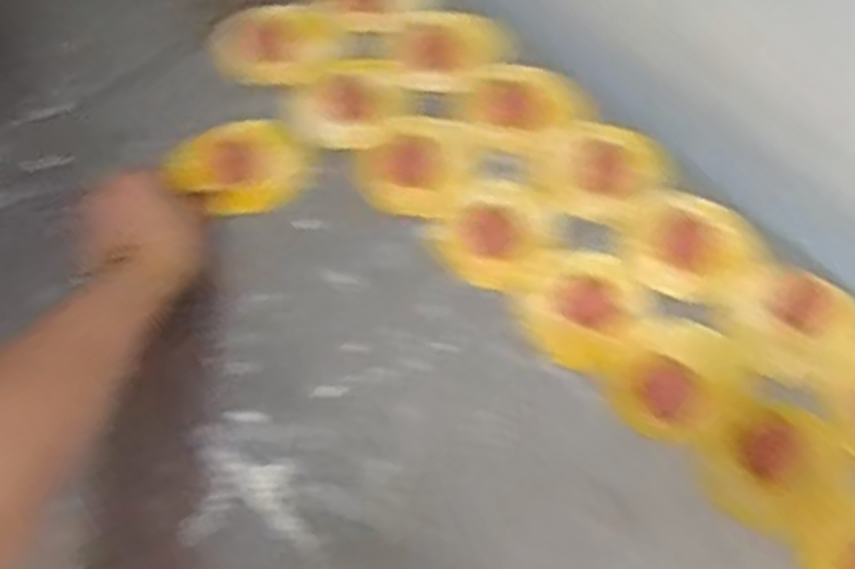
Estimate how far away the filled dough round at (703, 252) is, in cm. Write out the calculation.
Endpoints: (638, 279), (736, 212)
Actual size ≈ 8.0 cm
Size in the image = √((736 − 638)² + (279 − 212)²) = 119 px
Focal length ≈ 1000 px
Depth = focal length × actual size / size in the image = 1000 × 8.0 / 119 = 67.2 cm
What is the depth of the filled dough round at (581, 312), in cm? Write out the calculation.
Endpoints: (539, 350), (623, 267)
Actual size ≈ 7.7 cm
Size in the image = √((623 − 539)² + (350 − 267)²) = 118 px
Depth = focal length × actual size / size in the image = 1000 × 7.7 / 118 = 65.3 cm
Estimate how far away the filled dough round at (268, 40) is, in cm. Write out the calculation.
Endpoints: (209, 49), (341, 43)
Actual size ≈ 10.4 cm
Size in the image = √((341 − 209)² + (49 − 43)²) = 132 px
Depth = focal length × actual size / size in the image = 1000 × 10.4 / 132 = 78.8 cm
